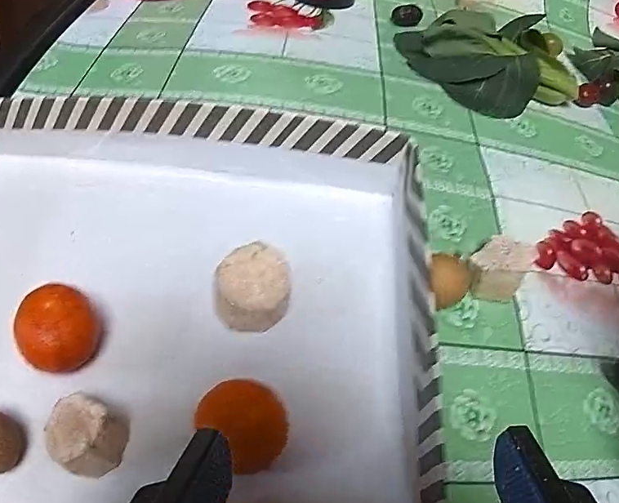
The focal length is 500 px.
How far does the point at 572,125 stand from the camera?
0.333 m

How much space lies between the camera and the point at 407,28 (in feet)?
1.259

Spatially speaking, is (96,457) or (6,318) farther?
(6,318)

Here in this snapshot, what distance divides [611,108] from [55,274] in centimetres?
43.2

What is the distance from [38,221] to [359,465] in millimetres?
176

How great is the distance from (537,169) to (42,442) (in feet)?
0.972

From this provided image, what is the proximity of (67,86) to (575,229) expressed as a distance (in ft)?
1.045

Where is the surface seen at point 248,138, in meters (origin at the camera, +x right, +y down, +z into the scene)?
(-0.028, -0.052, 0.226)

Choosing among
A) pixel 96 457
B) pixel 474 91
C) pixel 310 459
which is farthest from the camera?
pixel 474 91

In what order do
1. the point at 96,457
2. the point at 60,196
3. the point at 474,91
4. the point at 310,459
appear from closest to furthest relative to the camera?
the point at 96,457 < the point at 310,459 < the point at 60,196 < the point at 474,91

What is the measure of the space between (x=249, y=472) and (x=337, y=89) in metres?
0.235

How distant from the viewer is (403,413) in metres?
0.171

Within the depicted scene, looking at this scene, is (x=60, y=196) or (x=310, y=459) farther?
(x=60, y=196)

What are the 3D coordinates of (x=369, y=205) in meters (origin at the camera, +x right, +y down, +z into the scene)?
(0.028, -0.022, 0.240)

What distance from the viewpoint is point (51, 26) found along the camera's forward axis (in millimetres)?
315

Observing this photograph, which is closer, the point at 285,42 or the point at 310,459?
the point at 310,459

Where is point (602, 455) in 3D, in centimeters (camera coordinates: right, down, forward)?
(12.4, 8.5, 17.5)

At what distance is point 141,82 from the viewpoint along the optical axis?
289 millimetres

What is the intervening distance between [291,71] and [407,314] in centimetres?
19.5

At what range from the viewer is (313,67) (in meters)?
0.319

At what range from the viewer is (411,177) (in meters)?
0.217

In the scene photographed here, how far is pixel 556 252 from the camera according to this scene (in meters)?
0.244

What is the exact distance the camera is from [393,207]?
23.6cm
